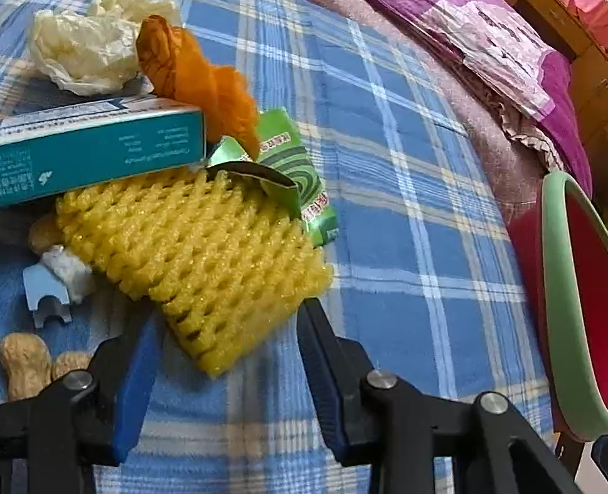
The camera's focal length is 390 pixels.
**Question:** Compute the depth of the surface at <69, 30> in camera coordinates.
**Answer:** 115 mm

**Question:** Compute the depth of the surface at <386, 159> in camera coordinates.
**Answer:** 228 mm

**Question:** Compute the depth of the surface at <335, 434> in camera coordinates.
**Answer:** 78 mm

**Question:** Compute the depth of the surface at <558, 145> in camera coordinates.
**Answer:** 561 mm

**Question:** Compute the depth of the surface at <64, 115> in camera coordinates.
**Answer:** 98 mm

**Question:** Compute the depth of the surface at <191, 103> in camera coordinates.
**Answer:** 119 mm

